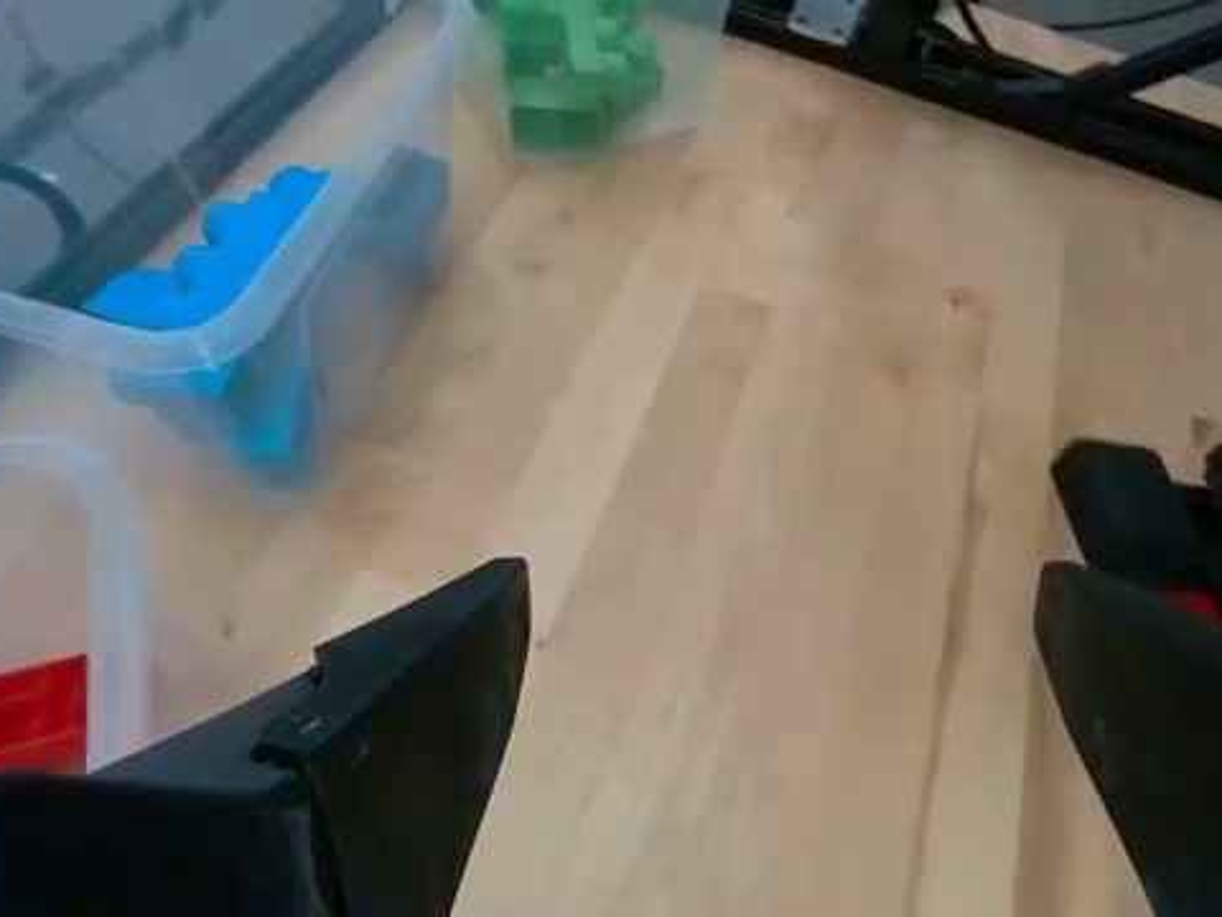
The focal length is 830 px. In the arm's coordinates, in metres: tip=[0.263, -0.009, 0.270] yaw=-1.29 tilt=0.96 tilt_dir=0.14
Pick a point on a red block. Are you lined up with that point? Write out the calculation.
Red block: pixel (11, 714)
Spot straight below the gripper: (600, 897)
Offset right in the picture ≈ -0.226 m
Offset up in the picture ≈ 0.051 m
Picture right, in the arm's axes = (cos(yaw), sin(yaw)) = (cos(-1.29), sin(-1.29)) = (0.277, -0.961)
Picture up, in the arm's axes = (-sin(yaw), cos(yaw)) = (0.961, 0.277)
Move = offset right × picture right + offset up × picture up = -0.226 × (0.277, -0.961) + 0.051 × (0.961, 0.277) = (-0.014, 0.231) m
Target = tip + move = (0.263, -0.009) + (-0.014, 0.231) = (0.249, 0.222) m
Distance to move = √((-0.014)² + 0.231²) = 0.231 m
Lined up (within 0.02 m)? 0.231 ≥ 0.02, so no
